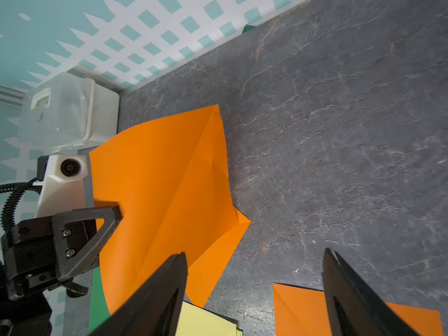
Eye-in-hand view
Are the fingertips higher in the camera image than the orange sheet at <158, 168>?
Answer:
no
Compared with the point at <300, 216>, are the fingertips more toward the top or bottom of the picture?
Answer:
bottom
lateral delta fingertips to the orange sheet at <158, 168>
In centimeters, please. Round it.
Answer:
10 left
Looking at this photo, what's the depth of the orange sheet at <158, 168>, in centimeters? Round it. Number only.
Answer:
20
